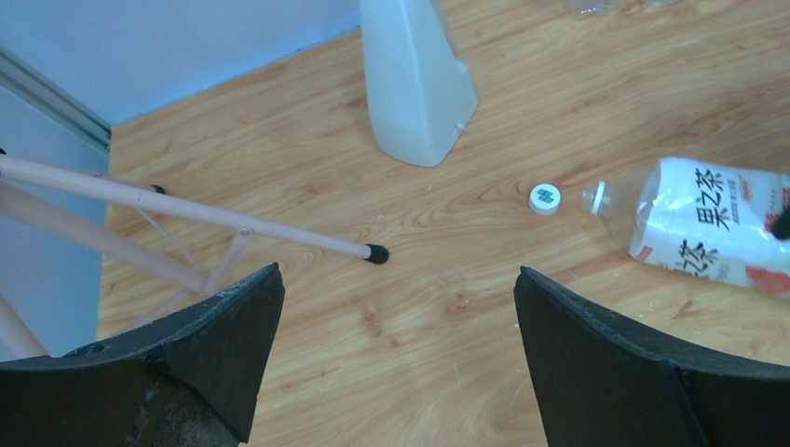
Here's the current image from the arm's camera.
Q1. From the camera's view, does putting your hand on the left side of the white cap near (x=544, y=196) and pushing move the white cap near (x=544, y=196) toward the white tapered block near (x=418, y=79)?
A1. No

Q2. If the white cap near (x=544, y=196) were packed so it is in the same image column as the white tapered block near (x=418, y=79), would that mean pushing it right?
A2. No

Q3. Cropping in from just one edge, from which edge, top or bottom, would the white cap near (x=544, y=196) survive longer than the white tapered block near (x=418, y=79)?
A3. Top

